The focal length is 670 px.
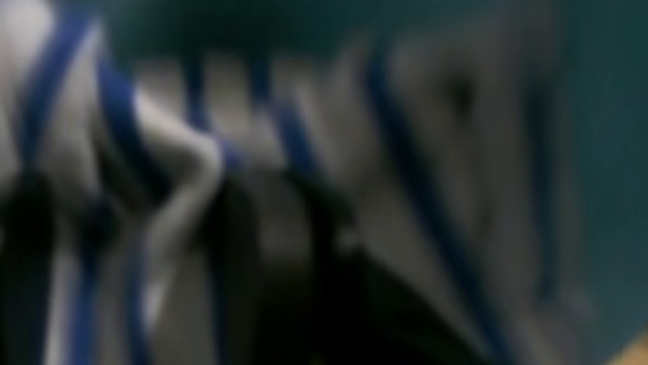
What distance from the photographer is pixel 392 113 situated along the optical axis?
0.167m

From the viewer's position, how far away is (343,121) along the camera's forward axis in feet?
0.535

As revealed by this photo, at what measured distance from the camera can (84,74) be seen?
14.0cm

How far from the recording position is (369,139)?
164 millimetres

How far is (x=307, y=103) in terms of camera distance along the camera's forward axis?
0.163 m

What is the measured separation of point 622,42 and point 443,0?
0.185 feet

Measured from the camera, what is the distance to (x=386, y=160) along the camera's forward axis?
0.540ft

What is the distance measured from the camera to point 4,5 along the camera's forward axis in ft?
0.456

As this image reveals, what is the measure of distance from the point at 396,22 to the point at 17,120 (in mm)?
94

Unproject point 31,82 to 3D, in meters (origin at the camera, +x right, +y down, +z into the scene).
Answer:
(-0.061, -0.022, 0.136)

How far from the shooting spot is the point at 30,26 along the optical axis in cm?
13.9

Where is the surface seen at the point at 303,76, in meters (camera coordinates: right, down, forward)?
(-0.006, -0.025, 0.167)

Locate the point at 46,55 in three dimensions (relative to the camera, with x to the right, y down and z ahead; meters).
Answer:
(-0.059, -0.028, 0.139)

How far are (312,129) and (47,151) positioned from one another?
6.0cm

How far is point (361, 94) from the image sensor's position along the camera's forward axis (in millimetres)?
166
